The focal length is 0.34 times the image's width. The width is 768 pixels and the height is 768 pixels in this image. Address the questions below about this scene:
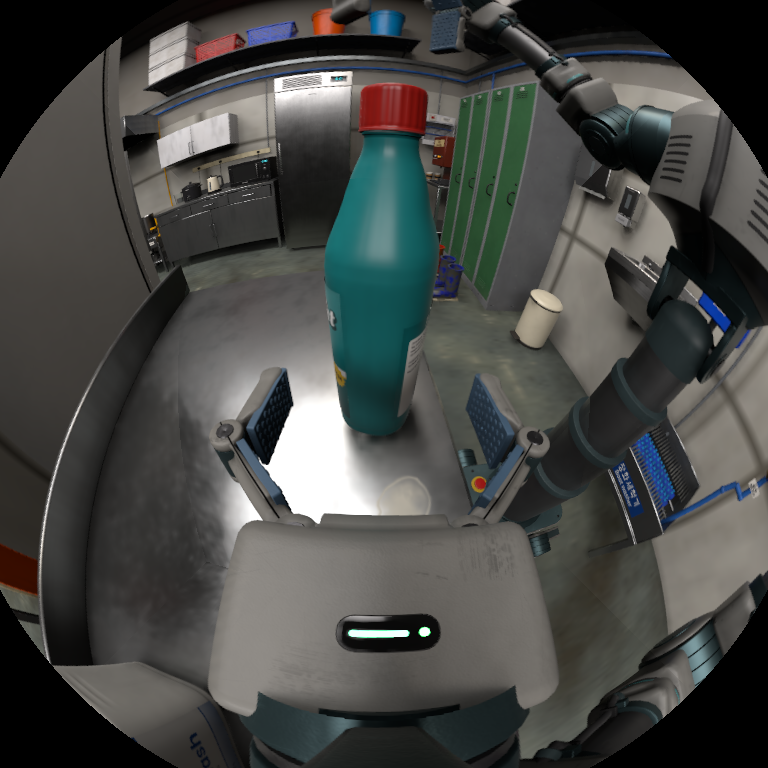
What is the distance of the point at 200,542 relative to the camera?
16.5cm

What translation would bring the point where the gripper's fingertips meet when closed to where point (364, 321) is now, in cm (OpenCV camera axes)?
(-1.0, -3.8, 1.0)

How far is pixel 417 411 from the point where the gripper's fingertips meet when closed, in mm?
143

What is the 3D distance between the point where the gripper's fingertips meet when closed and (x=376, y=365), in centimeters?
3.9

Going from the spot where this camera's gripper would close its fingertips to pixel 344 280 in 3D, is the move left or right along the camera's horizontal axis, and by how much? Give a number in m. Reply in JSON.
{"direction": "left", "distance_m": 0.019}

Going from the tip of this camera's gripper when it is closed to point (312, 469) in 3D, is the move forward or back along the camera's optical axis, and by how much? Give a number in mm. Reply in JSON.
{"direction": "forward", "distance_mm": 88}

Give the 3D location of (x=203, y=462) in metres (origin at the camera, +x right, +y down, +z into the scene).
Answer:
(-0.184, 0.080, 0.215)

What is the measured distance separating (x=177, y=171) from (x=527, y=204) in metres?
4.036

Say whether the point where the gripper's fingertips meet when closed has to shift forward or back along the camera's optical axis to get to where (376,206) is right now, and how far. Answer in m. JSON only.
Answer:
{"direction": "back", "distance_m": 0.029}

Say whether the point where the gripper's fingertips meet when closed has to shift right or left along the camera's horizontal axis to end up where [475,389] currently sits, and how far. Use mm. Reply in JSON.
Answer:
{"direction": "right", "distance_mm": 49}

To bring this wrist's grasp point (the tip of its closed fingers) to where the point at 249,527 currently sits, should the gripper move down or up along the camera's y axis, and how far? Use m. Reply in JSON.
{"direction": "down", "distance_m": 0.030}

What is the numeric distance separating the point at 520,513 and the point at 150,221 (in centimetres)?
444.5

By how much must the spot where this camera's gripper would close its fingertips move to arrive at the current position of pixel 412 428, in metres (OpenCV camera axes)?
(0.030, 0.042, 0.122)

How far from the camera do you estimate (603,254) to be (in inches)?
42.26

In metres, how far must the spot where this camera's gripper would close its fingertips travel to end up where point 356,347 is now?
0.040

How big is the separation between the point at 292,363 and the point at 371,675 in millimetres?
312

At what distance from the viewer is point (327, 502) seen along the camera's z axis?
0.675ft

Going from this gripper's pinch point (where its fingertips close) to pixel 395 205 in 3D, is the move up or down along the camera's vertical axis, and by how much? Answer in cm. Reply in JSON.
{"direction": "up", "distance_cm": 8.9}

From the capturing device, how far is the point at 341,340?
164mm

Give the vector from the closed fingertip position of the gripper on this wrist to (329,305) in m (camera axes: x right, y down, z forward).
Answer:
(-0.031, -0.050, 0.016)
